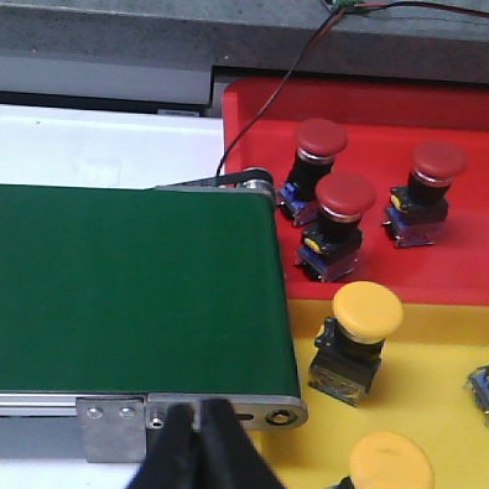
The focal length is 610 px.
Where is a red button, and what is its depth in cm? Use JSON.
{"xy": [320, 136], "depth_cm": 42.5}
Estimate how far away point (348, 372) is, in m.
0.355
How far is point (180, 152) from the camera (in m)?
0.529
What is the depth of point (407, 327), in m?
0.402
